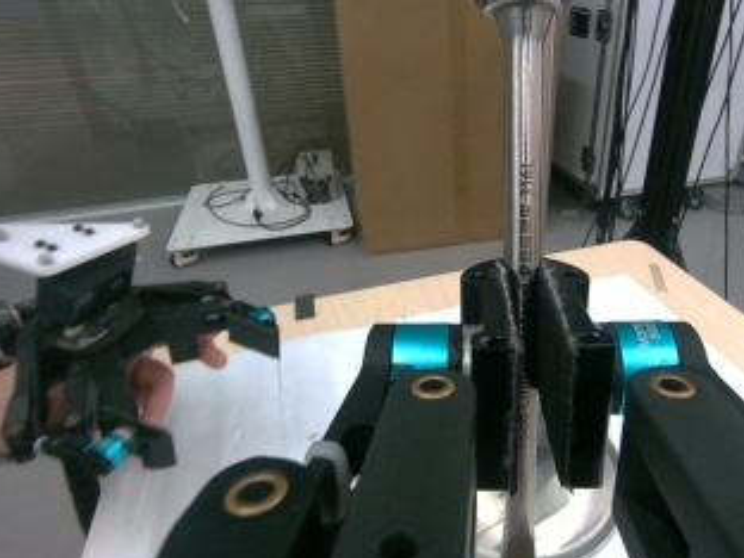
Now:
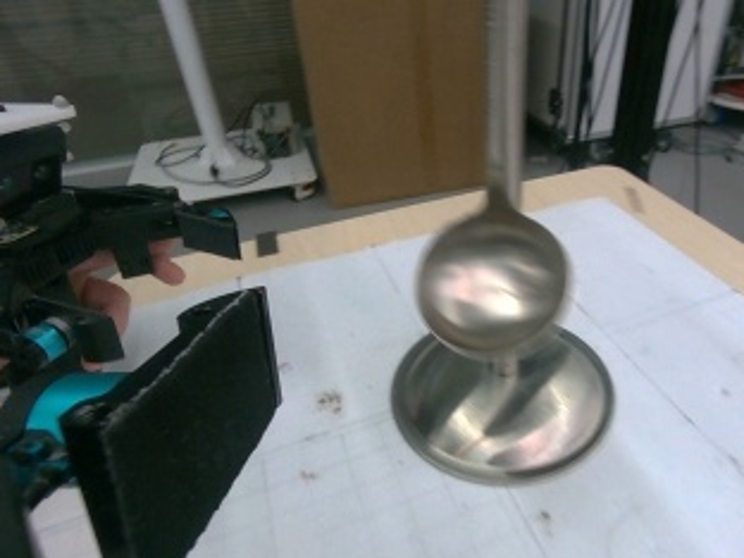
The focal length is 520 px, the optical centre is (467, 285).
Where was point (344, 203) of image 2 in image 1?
[378, 250]
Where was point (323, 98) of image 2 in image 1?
[363, 151]
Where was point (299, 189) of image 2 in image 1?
[335, 234]
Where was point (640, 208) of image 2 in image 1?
[663, 287]
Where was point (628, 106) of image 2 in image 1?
[658, 170]
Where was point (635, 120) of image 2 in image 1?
[664, 188]
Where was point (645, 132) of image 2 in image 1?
[675, 195]
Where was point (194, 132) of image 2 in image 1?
[241, 176]
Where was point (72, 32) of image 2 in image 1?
[140, 83]
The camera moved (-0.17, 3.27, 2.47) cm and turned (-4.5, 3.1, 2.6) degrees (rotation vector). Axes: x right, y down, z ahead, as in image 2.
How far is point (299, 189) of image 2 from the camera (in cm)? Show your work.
In image 1: (335, 234)
Lens distortion: small
With the camera's turn undone = (335, 234) rotated by (4.5, -3.1, -2.6) degrees = (300, 198)
Shift in y = 198 - 189 = 9 px, too small to triangulate
Depth ≈ 191.3 cm
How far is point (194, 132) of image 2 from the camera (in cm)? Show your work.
In image 1: (241, 176)
Lens distortion: small
With the camera's turn undone = (241, 176) rotated by (4.5, -3.1, -2.6) degrees = (196, 141)
Shift in y = 141 - 132 = 9 px, too small to triangulate
Depth ≈ 223.5 cm
